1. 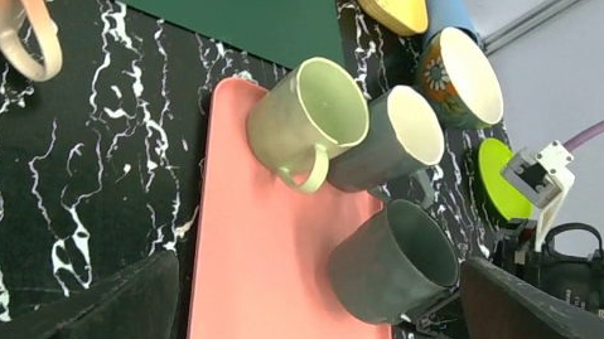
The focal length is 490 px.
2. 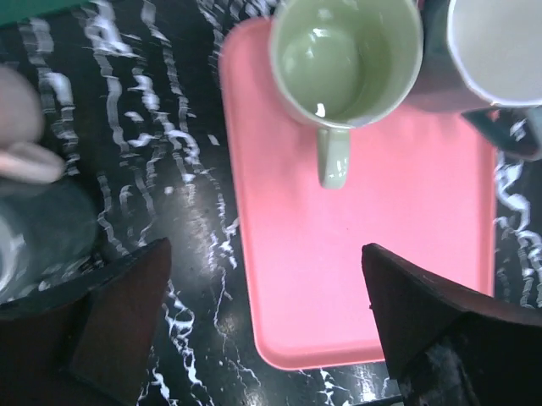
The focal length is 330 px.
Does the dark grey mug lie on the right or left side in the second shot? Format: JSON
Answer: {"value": "right"}
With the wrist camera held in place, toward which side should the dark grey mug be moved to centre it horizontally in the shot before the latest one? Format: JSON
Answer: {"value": "left"}
